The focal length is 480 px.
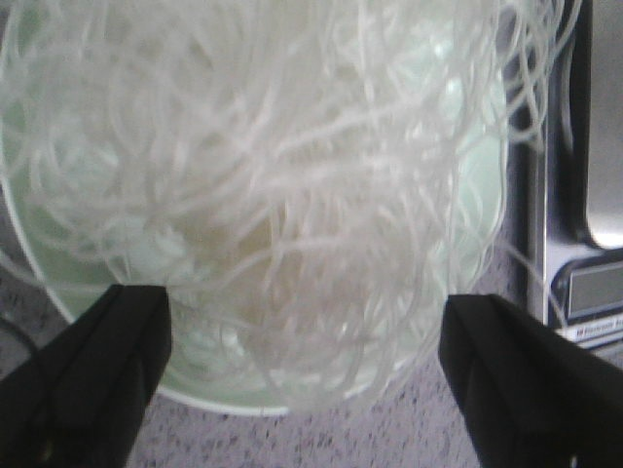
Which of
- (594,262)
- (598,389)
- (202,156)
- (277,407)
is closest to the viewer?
(598,389)

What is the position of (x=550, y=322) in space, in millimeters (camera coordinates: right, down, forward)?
(113, 52, 228)

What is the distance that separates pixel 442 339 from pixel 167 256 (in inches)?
2.94

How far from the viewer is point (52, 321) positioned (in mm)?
152

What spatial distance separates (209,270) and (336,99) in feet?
0.18

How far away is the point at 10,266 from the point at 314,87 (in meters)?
0.11

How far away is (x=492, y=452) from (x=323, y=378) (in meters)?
0.06

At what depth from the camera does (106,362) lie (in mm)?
78

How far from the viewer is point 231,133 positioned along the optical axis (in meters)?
0.12

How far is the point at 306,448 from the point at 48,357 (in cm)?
14.5

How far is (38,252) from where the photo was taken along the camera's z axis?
0.13 m

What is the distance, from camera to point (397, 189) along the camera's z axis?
131mm

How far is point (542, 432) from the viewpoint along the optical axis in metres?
0.07

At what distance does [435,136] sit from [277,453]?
13.8cm

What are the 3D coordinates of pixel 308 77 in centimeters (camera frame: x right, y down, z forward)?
(-0.1, -3.3, 11.7)

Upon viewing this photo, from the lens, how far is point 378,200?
128mm

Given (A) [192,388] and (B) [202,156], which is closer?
(B) [202,156]

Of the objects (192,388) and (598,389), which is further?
(192,388)

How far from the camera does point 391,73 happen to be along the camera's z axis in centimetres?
12.9

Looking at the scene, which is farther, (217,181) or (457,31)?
(457,31)

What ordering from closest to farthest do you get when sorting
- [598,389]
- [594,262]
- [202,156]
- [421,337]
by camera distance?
[598,389]
[202,156]
[421,337]
[594,262]

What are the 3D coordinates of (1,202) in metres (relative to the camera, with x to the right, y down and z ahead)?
(-0.094, -0.003, 0.145)

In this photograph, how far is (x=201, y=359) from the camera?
14.5 cm
